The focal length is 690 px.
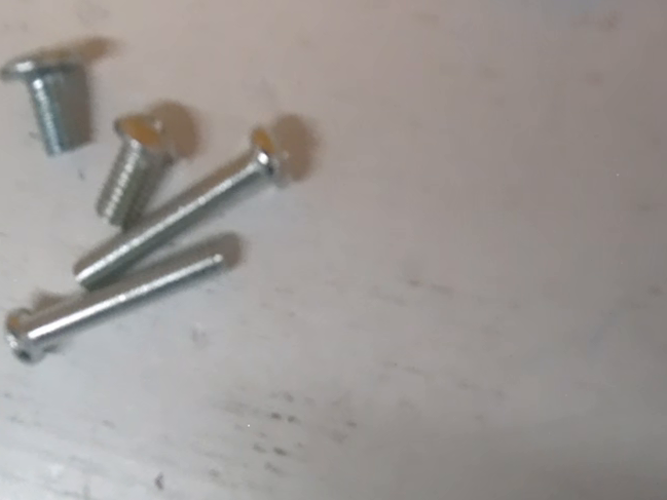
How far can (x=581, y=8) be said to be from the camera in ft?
0.30

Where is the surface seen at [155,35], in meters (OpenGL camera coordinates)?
(-0.024, 0.026, -0.095)

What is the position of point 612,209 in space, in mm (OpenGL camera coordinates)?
(31, 3, -90)

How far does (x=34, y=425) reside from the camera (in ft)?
0.31

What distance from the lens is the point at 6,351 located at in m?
0.09

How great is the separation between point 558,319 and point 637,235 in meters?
0.01

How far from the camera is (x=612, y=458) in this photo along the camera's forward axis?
88 mm

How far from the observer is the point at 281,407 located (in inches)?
3.58

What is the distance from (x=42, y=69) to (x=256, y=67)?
0.093ft

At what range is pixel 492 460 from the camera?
0.09m

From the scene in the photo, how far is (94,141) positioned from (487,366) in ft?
0.19

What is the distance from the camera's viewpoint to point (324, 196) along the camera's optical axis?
0.09 m

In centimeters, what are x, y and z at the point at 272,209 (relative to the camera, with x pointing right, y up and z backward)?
(-0.9, 0.5, -9.3)

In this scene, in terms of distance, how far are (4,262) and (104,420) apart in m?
0.03

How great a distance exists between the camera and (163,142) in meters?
0.09

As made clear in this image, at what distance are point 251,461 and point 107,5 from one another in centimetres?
6.1

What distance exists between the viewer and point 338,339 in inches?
3.58
